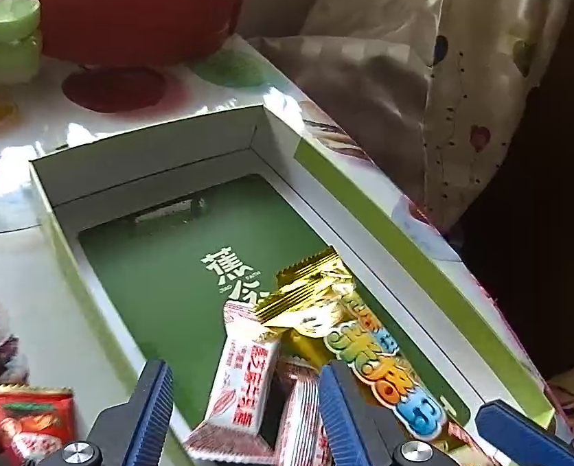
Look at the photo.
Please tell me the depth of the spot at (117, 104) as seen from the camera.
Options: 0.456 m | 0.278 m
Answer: 0.278 m
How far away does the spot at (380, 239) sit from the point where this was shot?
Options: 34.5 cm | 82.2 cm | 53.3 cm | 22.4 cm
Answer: 22.4 cm
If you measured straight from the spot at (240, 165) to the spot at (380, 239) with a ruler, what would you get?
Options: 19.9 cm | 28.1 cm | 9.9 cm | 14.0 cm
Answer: 9.9 cm
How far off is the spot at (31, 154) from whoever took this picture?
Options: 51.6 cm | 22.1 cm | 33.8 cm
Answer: 22.1 cm
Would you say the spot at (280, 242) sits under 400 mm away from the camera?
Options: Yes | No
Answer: Yes
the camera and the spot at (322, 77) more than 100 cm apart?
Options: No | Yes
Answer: No
